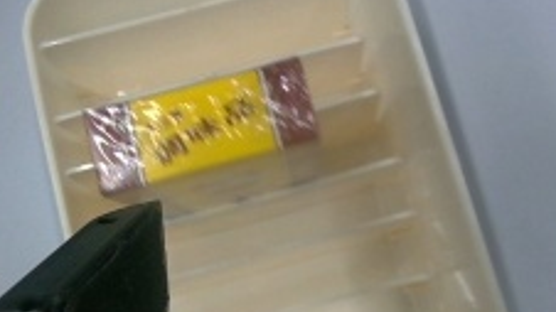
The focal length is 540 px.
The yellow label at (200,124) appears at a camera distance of 13.7 centimetres.
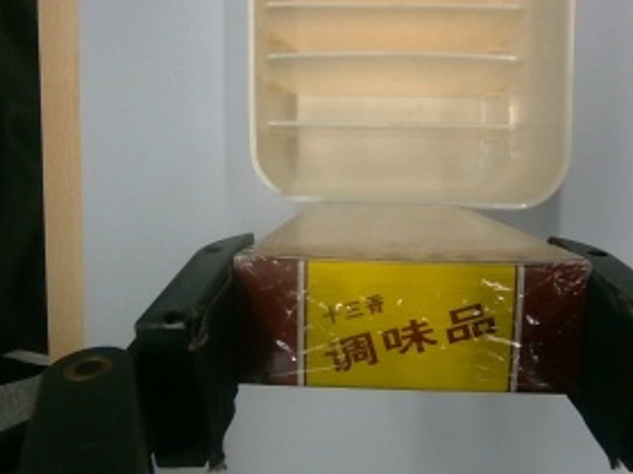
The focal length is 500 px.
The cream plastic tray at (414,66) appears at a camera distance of 24.7 centimetres.
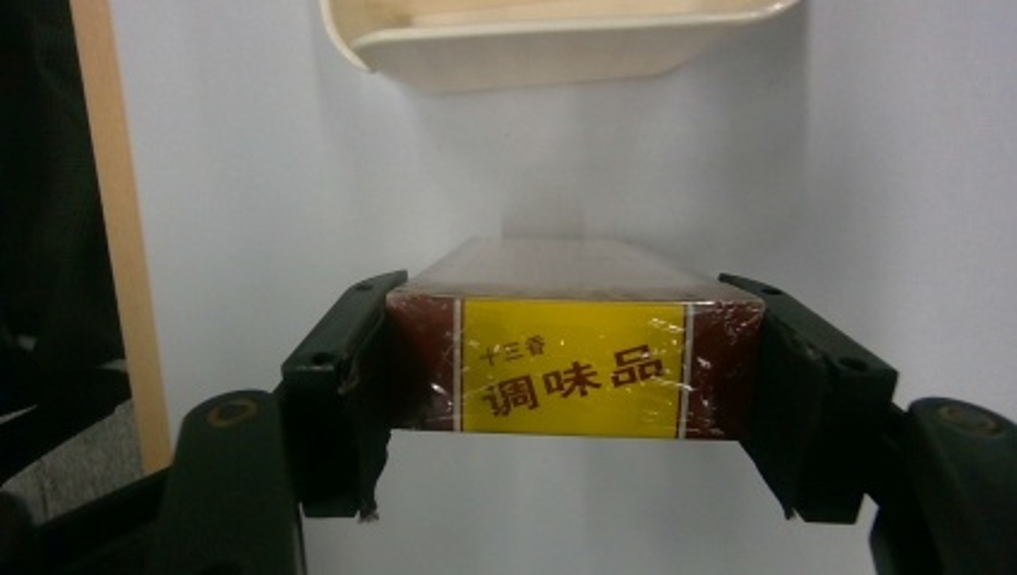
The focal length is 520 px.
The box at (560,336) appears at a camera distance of 8.0 centimetres.
